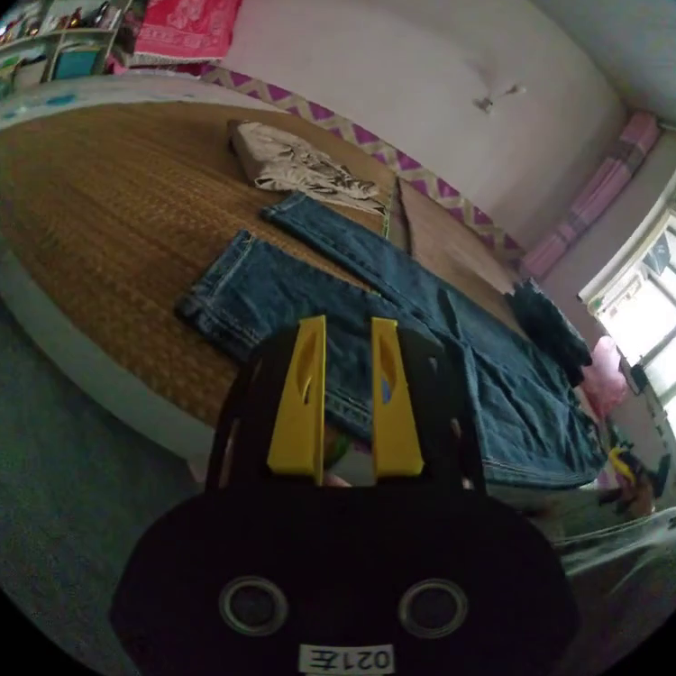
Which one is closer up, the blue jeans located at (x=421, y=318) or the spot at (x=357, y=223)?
The blue jeans located at (x=421, y=318).
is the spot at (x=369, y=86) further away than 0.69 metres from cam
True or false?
True.
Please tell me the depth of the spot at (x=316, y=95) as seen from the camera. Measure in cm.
About 138 centimetres.
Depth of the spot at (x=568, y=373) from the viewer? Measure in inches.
About 30 inches.
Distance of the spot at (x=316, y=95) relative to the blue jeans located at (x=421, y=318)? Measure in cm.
About 199 centimetres.
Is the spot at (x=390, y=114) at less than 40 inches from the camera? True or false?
False.
